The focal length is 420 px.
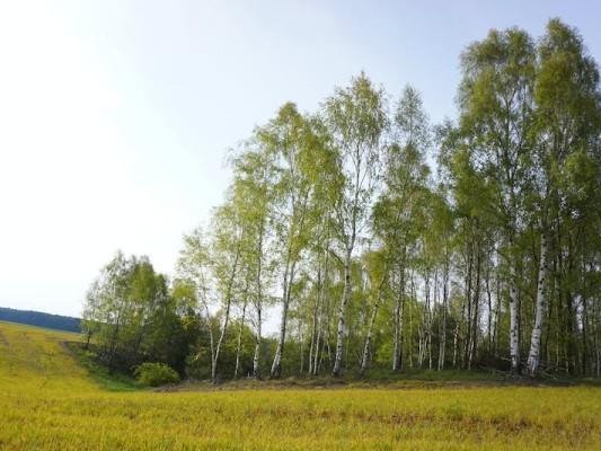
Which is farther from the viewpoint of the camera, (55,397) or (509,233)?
(509,233)

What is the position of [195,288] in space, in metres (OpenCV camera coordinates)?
(-8.39, 5.02, 33.88)

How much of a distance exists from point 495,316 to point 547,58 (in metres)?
22.2

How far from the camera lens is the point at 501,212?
24.3m

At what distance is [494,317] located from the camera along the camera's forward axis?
39904 millimetres

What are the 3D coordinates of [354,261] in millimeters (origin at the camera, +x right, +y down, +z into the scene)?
(6071, 3983, 46827)

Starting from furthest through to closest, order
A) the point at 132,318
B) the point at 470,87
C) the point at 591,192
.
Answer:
the point at 132,318 > the point at 470,87 > the point at 591,192

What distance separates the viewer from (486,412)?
1161cm

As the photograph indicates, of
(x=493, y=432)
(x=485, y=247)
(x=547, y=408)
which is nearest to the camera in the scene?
(x=493, y=432)

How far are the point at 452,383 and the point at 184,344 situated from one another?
56343 mm

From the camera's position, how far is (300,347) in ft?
213

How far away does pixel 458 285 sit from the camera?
4098 centimetres

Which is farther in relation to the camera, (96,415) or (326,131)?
(326,131)

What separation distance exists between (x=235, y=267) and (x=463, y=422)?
23391 millimetres

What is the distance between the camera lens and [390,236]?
2841 cm

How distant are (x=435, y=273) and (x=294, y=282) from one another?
13.7 meters

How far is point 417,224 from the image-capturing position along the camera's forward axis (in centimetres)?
2903

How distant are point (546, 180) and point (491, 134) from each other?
4.09 metres

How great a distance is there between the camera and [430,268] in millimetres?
37863

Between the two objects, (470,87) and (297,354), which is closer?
(470,87)

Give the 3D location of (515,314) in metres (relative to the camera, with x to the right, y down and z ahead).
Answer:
(11.70, 4.81, 22.50)

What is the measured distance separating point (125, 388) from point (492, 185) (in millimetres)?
45759

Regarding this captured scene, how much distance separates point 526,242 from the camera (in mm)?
25431
